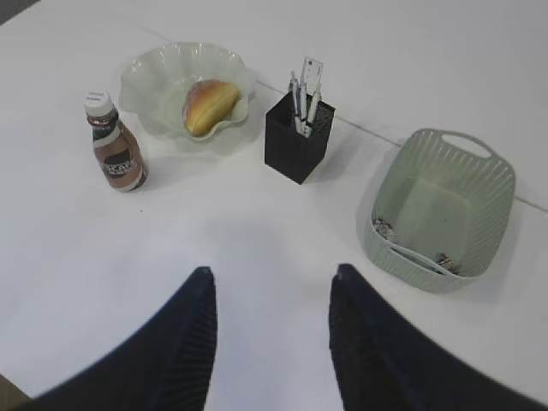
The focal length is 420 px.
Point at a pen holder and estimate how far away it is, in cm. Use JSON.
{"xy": [294, 154], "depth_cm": 60.5}
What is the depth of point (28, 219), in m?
0.60
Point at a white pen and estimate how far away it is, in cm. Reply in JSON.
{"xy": [317, 92], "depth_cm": 58.9}
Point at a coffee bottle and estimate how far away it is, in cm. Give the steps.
Location: (116, 150)
Opposite edges: (93, 148), (131, 133)
Size in the image = √((131 - 93)² + (148 - 133)²) = 41 px
Real size ≈ 5.2 cm
Distance from the camera = focal length · real size / size in the image = 420 · 5.2 / 41 = 53.3 cm
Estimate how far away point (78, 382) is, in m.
0.07
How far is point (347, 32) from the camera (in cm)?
86.2
